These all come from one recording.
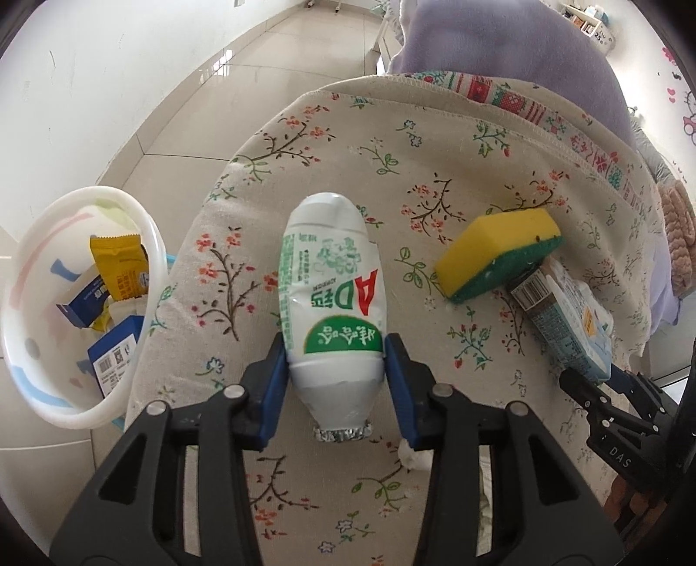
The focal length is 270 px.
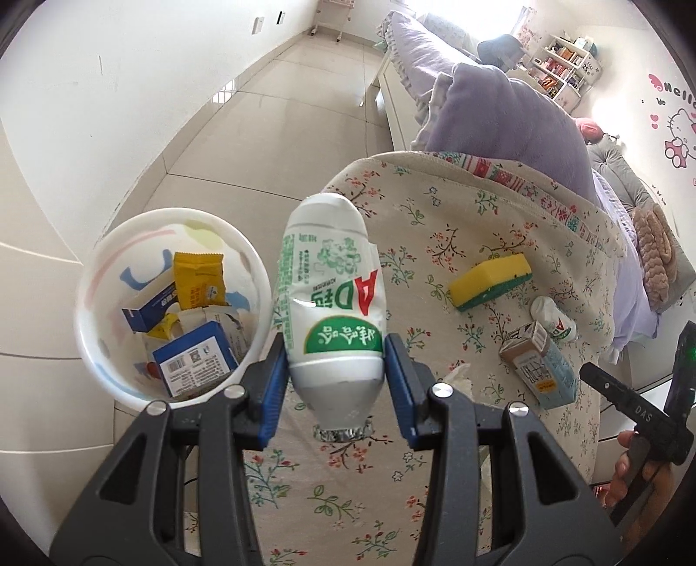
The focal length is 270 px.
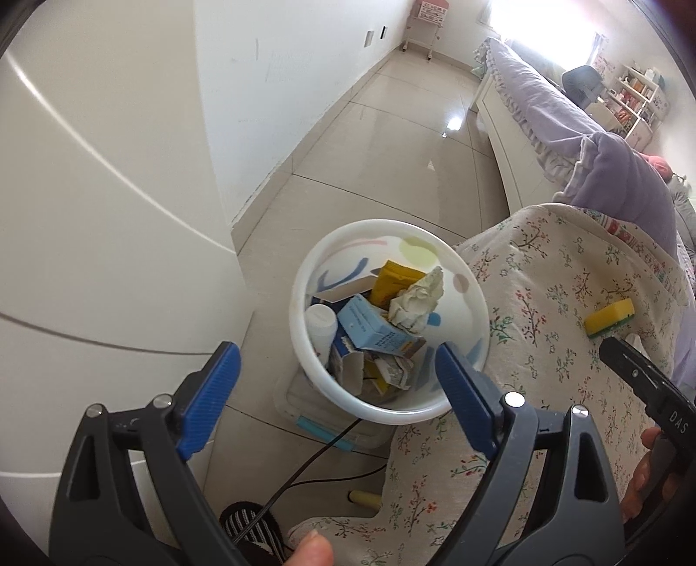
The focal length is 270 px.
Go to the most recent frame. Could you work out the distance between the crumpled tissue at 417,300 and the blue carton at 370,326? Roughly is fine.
Straight line: 6 centimetres.
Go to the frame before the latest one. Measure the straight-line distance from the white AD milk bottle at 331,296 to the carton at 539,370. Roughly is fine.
26 centimetres
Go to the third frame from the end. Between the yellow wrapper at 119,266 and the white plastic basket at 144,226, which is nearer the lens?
The closer one is the white plastic basket.
